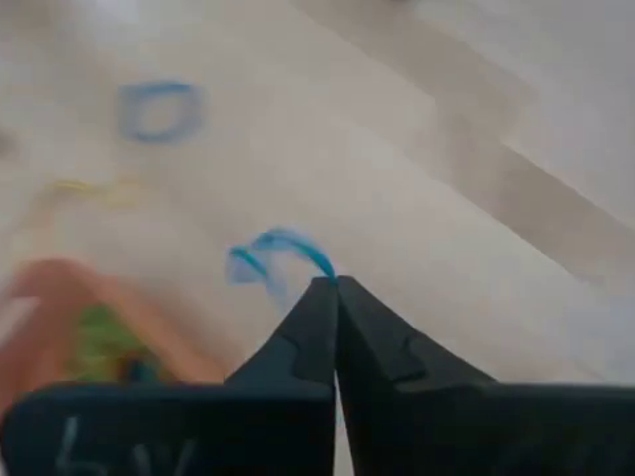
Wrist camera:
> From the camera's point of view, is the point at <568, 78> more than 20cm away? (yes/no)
Yes
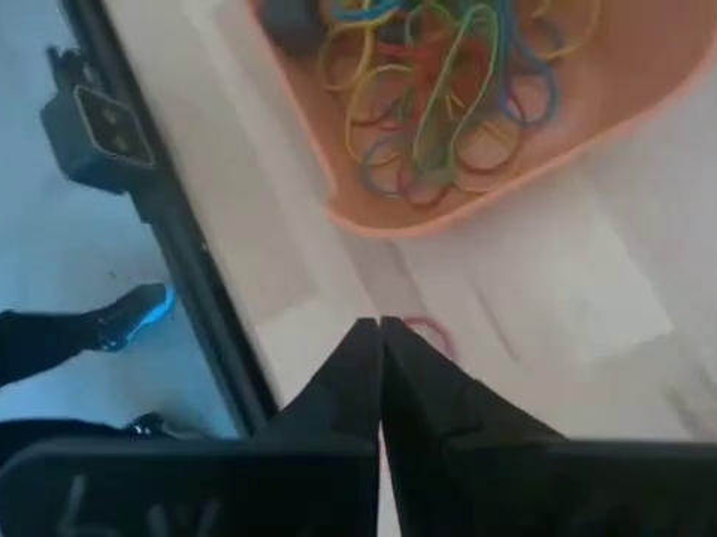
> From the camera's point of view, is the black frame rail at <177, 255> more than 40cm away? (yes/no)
No
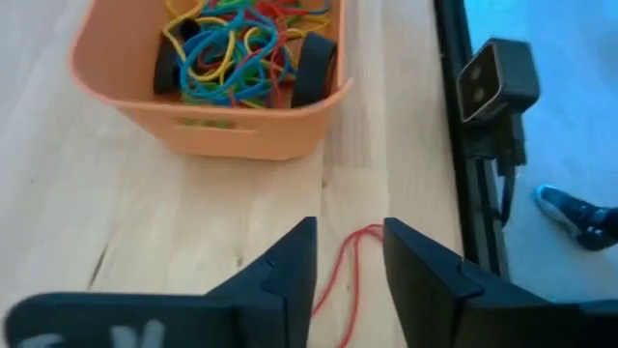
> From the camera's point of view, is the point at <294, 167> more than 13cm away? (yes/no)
Yes
